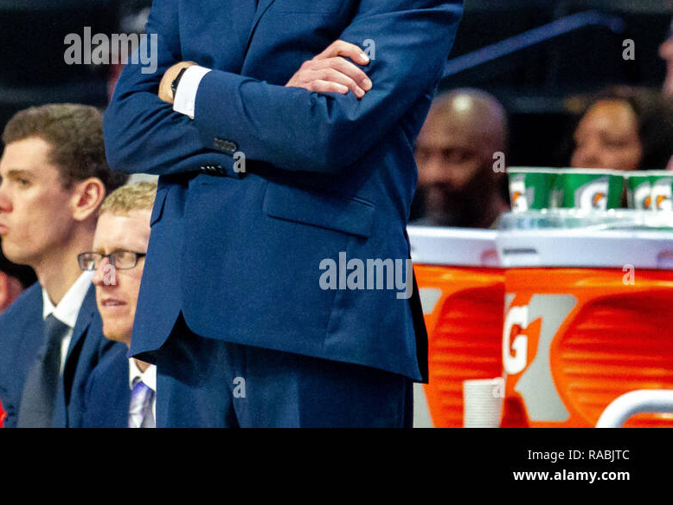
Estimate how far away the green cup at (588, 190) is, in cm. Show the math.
Edges: (561, 189), (624, 190)
Physical span ≈ 9.0 cm
Span in the image = √((624 - 561)² + (190 - 189)²) = 63 px
Focal length ≈ 3370 px
Distance from the camera = focal length · physical span / span in the image = 3370 · 9.0 / 63 = 481.4 cm
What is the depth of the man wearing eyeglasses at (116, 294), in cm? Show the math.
Edges: (121, 186), (119, 428)
Physical span ≈ 33.6 cm
Span in the image = √((121 - 119)² + (428 - 186)²) = 242 px
Distance from the camera = focal length · physical span / span in the image = 3370 · 33.6 / 242 = 467.9 cm
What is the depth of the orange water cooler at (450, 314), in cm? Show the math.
Edges: (455, 227), (460, 428)
Physical span ≈ 27.8 cm
Span in the image = √((460 - 455)² + (428 - 227)²) = 201 px
Distance from the camera = focal length · physical span / span in the image = 3370 · 27.8 / 201 = 466.1 cm
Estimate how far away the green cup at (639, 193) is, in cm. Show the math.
Edges: (639, 171), (639, 210)
Physical span ≈ 5.4 cm
Span in the image = 210 - 171 = 39 px
Distance from the camera = focal length · physical span / span in the image = 3370 · 5.4 / 39 = 466.6 cm
